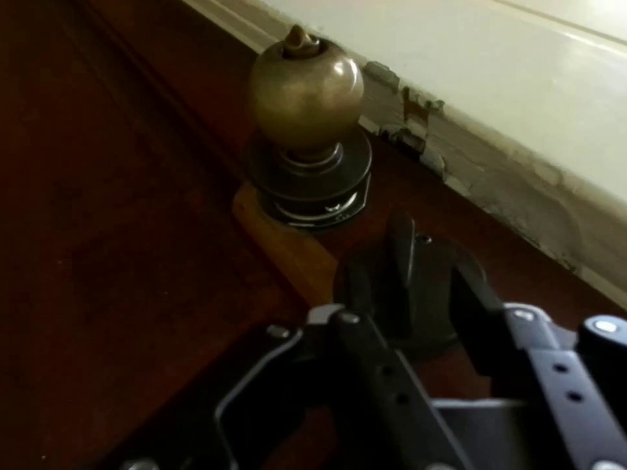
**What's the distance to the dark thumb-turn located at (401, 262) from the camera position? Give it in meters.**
0.184 meters.

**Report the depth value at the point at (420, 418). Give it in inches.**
3.2 inches.

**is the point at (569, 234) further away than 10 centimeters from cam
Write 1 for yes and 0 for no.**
1

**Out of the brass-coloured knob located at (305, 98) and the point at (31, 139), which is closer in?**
The brass-coloured knob located at (305, 98).

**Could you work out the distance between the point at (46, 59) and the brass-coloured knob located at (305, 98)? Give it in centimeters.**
37.2 centimeters.

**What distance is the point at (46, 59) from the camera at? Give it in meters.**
0.458 meters.

